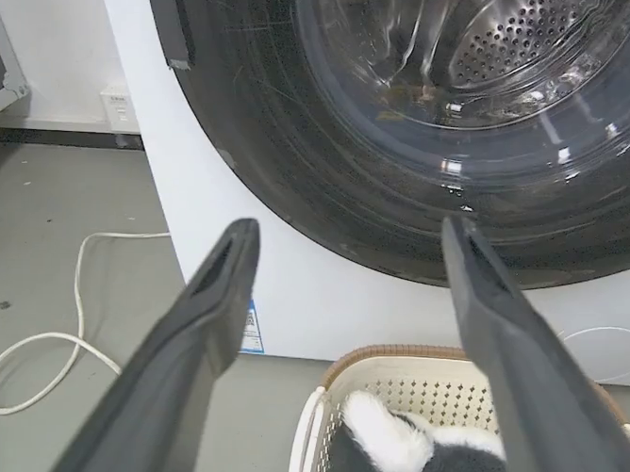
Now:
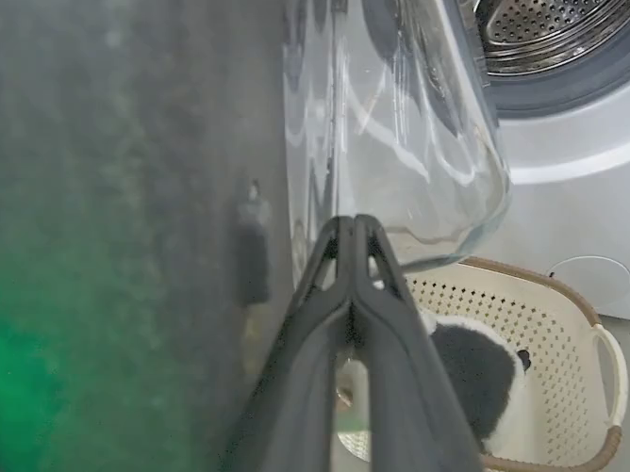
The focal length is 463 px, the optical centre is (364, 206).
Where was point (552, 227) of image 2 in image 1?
[554, 301]
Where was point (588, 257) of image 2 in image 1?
[599, 328]
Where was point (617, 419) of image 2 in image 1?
out of view
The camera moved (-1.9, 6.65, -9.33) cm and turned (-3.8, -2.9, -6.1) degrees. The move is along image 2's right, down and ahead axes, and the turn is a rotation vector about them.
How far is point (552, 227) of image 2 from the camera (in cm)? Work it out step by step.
Same point in image 1: (554, 301)
Lens distortion: small
Without the rotation = (554, 301) rotated by (3.8, 2.9, 6.1) degrees = (570, 292)
Parallax in y = 292 − 227 = 65 px
Pixels from centre = 292 − 206 = 86 px
Depth = (focal length × move down − pixels from centre × move ahead) / parallax = (463 × 6.65 − 86 × (-9.33)) / 65 = (3078.95 − (-802.38)) / 65 = 3881.33 / 65 = 59.7 cm
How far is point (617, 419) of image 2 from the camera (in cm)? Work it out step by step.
Same point in image 1: out of view, so can't triangulate
Depth by eye ≈ 41.9 cm
